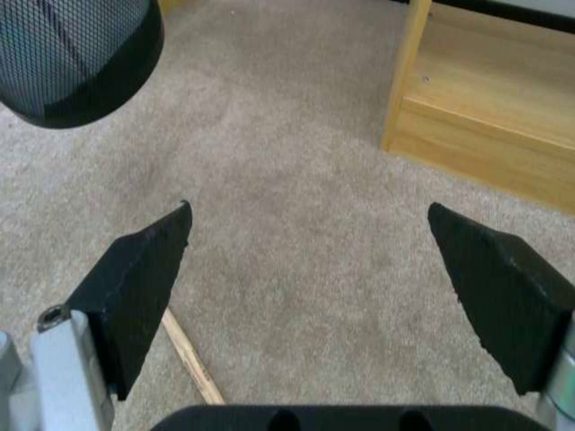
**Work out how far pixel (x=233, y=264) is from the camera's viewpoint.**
approx. 42.9cm

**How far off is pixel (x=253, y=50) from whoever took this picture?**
approx. 75.6cm

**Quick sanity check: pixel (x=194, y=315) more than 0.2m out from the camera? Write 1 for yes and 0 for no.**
1

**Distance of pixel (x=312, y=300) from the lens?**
approx. 40.2cm

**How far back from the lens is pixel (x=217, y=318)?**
approx. 38.4cm

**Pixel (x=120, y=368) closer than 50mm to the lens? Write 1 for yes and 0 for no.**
0

